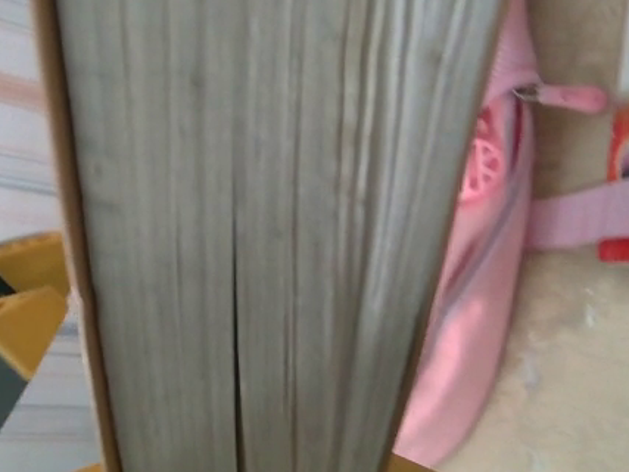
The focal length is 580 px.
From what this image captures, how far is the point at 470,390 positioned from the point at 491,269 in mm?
65

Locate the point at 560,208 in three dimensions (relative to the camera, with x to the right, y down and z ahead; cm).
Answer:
(12.4, -1.4, 31.1)

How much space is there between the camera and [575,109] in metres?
0.31

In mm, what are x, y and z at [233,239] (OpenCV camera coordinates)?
(-7, 0, 51)

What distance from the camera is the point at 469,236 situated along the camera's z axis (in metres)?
0.32

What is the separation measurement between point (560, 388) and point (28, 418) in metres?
0.68

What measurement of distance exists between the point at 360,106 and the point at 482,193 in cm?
28.0

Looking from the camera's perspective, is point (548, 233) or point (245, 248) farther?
point (548, 233)

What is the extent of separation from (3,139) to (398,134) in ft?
2.41

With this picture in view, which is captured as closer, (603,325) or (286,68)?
(286,68)

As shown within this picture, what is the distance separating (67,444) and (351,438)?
823 mm

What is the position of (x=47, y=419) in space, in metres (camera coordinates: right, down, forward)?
(-0.358, 0.247, 0.739)

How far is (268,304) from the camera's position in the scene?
5.3 centimetres

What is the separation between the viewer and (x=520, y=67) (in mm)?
309

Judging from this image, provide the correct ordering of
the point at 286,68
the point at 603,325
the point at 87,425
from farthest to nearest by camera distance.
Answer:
the point at 87,425, the point at 603,325, the point at 286,68

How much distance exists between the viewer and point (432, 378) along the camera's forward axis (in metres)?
0.32

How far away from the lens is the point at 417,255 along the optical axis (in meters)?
0.06

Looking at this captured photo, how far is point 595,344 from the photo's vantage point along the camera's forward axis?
11.21 inches

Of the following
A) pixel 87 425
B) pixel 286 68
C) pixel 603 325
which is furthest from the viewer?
pixel 87 425

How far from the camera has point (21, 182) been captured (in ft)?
2.25

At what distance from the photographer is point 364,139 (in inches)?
2.00

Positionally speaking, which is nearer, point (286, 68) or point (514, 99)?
point (286, 68)

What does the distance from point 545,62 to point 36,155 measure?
23.32 inches
